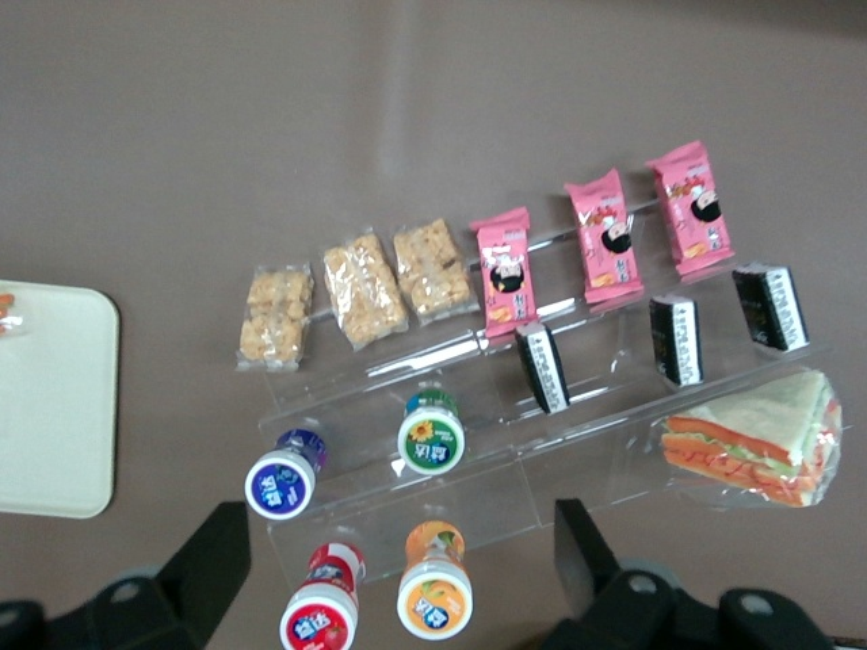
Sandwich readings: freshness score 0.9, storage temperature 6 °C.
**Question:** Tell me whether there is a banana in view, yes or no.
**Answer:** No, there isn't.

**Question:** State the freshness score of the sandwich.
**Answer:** The sandwich's freshness score is 0.9.

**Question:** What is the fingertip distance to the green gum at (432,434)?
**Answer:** 28.1 cm

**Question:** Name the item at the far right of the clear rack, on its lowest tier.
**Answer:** A wrapped sandwich.

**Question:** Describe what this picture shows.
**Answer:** A clear tiered rack on a grey-brown surface holds wrapped crackers, pink snack packets, small black-and-white packages, four round-lidded bottles and a sandwich, with a pale tray at the left and black gripper fingers at the bottom.

